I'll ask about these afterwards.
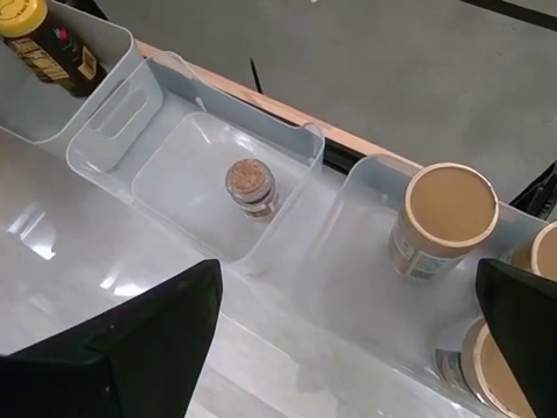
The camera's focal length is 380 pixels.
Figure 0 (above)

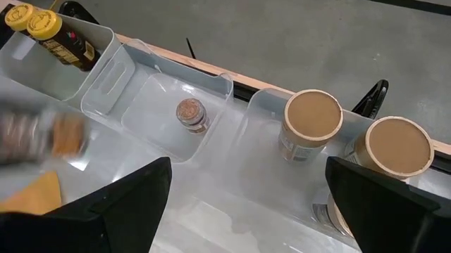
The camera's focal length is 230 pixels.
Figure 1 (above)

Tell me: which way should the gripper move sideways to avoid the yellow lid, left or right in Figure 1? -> right
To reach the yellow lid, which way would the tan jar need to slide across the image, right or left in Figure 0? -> left
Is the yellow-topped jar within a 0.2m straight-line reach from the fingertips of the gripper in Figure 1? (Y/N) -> N
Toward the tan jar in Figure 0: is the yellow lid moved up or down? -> down
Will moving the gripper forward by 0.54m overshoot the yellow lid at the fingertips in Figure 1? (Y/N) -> Y
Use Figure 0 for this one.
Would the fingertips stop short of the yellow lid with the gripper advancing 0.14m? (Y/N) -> Y
